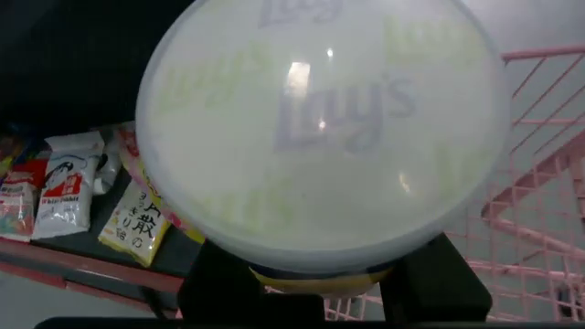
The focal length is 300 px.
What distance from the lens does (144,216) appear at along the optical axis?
20.63 inches

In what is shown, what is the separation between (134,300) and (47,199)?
0.517m

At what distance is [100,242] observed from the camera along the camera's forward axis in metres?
0.550

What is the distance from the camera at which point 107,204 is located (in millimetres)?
594

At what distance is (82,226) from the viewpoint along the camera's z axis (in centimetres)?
56.8

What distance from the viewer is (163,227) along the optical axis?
512mm

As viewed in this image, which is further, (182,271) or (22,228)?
(22,228)

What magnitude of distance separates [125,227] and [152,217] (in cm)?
5.1

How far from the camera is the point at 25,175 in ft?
2.069

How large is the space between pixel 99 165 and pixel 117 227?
16.2 cm

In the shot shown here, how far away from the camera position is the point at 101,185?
0.589m

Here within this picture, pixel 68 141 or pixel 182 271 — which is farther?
pixel 68 141

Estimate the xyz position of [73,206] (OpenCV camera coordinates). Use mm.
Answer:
(-416, 83, 573)

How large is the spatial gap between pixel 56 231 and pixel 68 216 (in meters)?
0.042

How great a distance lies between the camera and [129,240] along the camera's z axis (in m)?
0.512

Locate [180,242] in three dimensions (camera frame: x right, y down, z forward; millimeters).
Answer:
(-186, 133, 506)

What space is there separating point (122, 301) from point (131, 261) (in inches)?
23.48

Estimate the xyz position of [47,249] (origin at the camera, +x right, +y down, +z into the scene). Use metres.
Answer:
(-0.473, 0.165, 0.581)

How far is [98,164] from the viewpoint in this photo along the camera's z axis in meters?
0.608

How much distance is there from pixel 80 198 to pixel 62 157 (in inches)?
4.74
